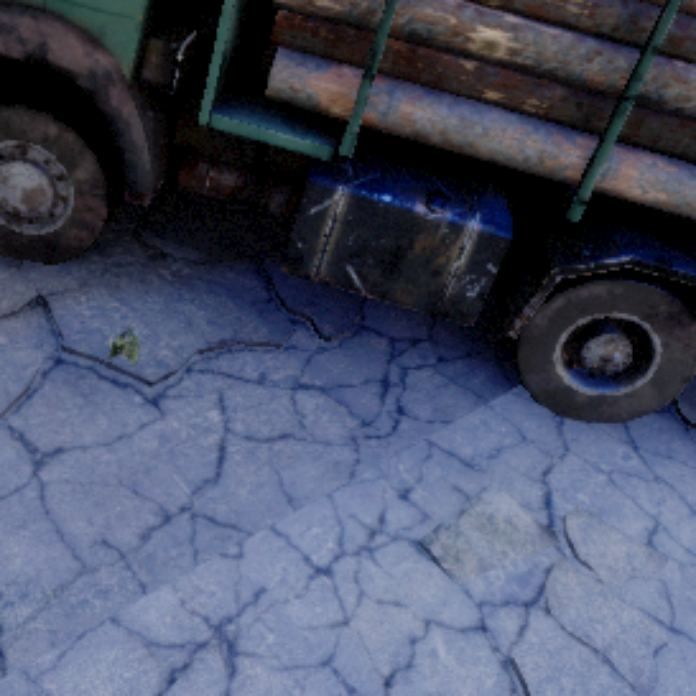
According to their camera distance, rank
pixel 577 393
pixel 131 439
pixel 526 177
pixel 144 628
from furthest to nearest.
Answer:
pixel 577 393
pixel 526 177
pixel 131 439
pixel 144 628

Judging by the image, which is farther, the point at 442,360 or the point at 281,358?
the point at 442,360

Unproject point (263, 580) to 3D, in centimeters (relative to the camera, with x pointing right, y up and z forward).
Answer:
(-46, -117, 448)

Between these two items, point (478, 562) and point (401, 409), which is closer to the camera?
point (478, 562)

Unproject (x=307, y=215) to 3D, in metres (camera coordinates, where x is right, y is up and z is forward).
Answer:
(-0.28, 0.89, 5.32)

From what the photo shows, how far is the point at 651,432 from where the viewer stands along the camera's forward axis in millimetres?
6639

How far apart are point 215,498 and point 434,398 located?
1.99 metres

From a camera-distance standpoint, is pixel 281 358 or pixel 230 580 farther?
pixel 281 358

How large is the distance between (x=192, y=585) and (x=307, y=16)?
327cm

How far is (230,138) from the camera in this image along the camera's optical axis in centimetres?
565

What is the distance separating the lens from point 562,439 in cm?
622

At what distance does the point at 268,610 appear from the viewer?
4350 mm

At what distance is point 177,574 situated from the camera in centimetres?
433

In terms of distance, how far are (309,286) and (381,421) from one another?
1519mm

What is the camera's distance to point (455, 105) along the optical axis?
16.0 feet

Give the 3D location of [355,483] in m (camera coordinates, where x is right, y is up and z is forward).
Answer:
(0.02, -0.79, 5.24)

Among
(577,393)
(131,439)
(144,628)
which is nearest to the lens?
(144,628)

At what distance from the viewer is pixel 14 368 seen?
498 cm

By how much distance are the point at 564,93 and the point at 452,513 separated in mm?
2662

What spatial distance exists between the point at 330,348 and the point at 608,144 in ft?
8.20

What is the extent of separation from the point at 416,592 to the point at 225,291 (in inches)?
108

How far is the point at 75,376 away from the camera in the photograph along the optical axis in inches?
204

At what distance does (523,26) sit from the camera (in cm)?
458
